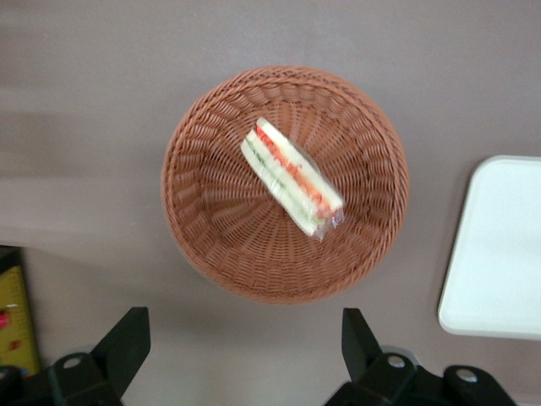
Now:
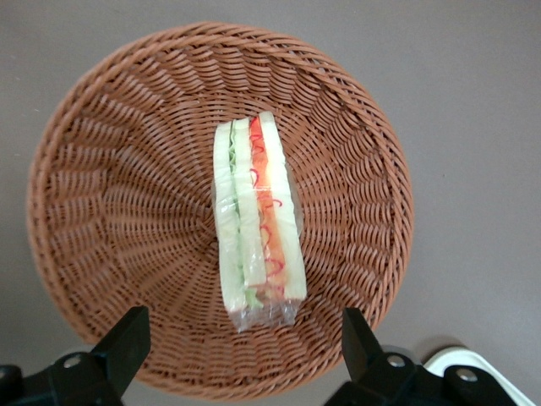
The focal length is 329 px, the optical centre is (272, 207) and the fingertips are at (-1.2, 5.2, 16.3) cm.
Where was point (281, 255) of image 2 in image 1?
[316, 192]
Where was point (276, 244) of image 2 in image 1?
[311, 188]
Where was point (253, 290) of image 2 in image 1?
[315, 218]
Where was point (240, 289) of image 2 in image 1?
[309, 222]
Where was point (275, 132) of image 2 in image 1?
[272, 127]
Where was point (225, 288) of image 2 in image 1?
[302, 225]
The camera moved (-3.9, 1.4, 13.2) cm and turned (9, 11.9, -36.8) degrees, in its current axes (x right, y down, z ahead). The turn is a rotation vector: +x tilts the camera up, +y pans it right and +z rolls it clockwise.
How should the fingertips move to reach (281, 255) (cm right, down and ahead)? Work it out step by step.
Match in image 1: (316, 192)
Lens distortion: small
Without the rotation = (316, 192) rotated by (-9, -11.9, 36.8) degrees = (236, 249)
Parallax in x = 236 - 281 = -45 px
Pixels from centre = 236 - 272 = -36 px
Depth = (focal length * move right - pixels from centre * move ahead) / parallax = (329 * (-3.9) - (-36) * 13.2) / (-45) = (-1283.1 - (-475.2)) / (-45) = -807.9 / (-45) = 18.0 cm
Right of the camera = (x - centre x) * depth / focal length = (281 - 272) * 18.0 / 329 = 0.5 cm
Down from the camera = (y - centre y) * depth / focal length = (255 - 207) * 18.0 / 329 = 2.6 cm
Offset = (right, down, depth) - fingertips = (0.5, 2.6, 18.0) - (-1.2, 5.2, 16.3) = (1.7, -2.6, 1.7) cm
Between the fingers? no
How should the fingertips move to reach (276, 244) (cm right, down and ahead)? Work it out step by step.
Match in image 1: (311, 188)
Lens distortion: small
Without the rotation = (311, 188) rotated by (-9, -11.9, 36.8) degrees = (234, 242)
Parallax in x = 234 - 276 = -42 px
Pixels from centre = 234 - 272 = -38 px
Depth = (focal length * move right - pixels from centre * move ahead) / parallax = (329 * (-3.9) - (-38) * 13.2) / (-42) = (-1283.1 - (-501.6)) / (-42) = -781.5 / (-42) = 18.6 cm
Right of the camera = (x - centre x) * depth / focal length = (276 - 272) * 18.6 / 329 = 0.2 cm
Down from the camera = (y - centre y) * depth / focal length = (244 - 207) * 18.6 / 329 = 2.1 cm
Offset = (right, down, depth) - fingertips = (0.2, 2.1, 18.6) - (-1.2, 5.2, 16.3) = (1.4, -3.1, 2.3) cm
Between the fingers? no
